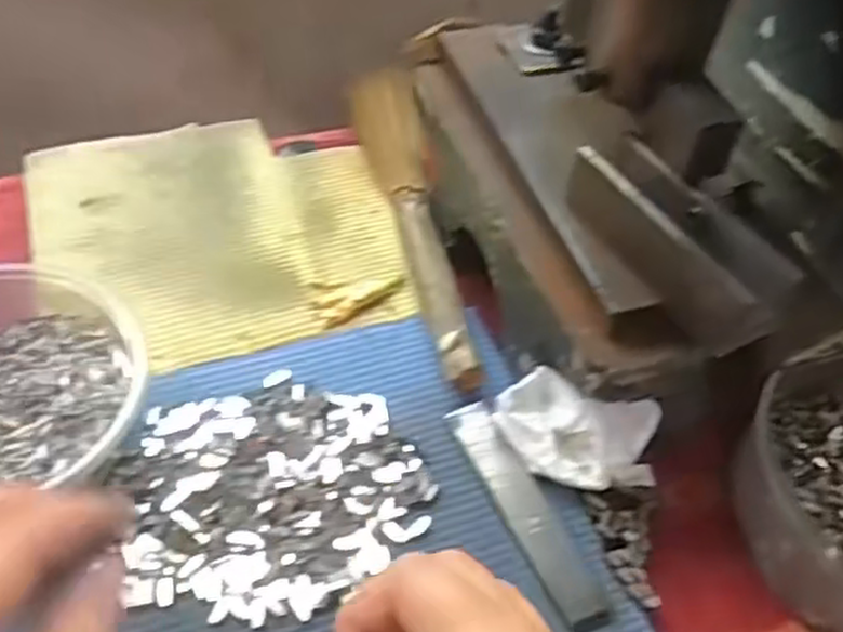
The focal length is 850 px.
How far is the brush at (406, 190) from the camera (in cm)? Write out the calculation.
Edge pixels: (373, 71), (467, 393)
True size parallel to the image plane ≈ 17.1 cm
Size in the image = √((467 − 373)² + (393 − 71)²) = 335 px
Distance from the camera = focal length × true size ÷ size in the image = 850 × 17.1 ÷ 335 = 43.4 cm
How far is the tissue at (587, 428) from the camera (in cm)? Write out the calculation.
Edge pixels: (492, 420), (650, 470)
True size parallel to the image plane ≈ 6.6 cm
Size in the image = √((650 − 492)² + (470 − 420)²) = 166 px
Distance from the camera = focal length × true size ÷ size in the image = 850 × 6.6 ÷ 166 = 33.8 cm
